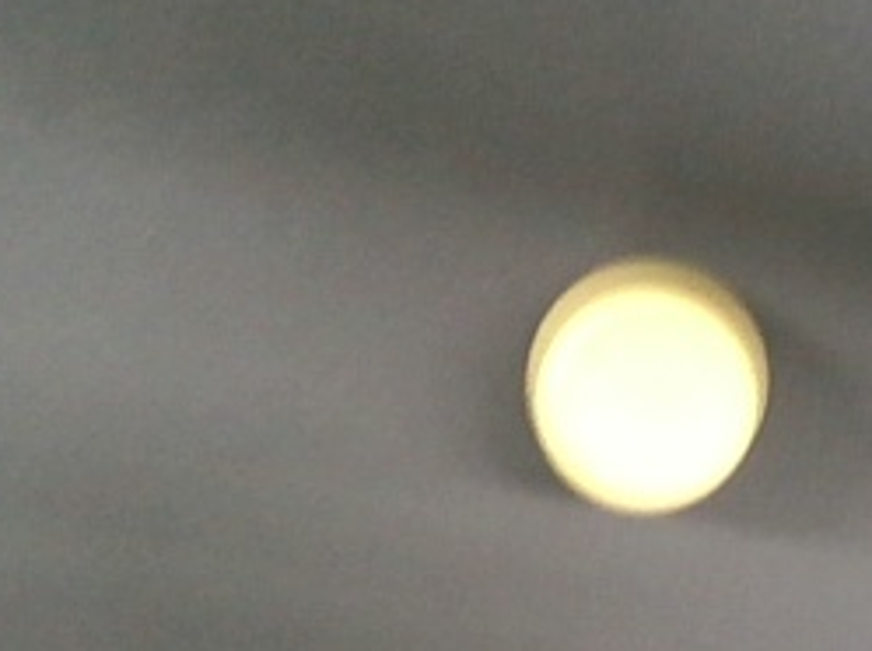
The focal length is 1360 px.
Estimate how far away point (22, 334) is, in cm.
43.4
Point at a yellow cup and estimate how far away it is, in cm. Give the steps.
Location: (642, 383)
Endpoints: (556, 476), (735, 297)
Apparent size = sqrt((735 - 556)^2 + (476 - 297)^2) = 253 px
Actual size ≈ 6.6 cm
Depth = focal length * actual size / apparent size = 1360 * 6.6 / 253 = 35.5 cm
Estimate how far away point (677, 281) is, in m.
0.359
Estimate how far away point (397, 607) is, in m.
0.443
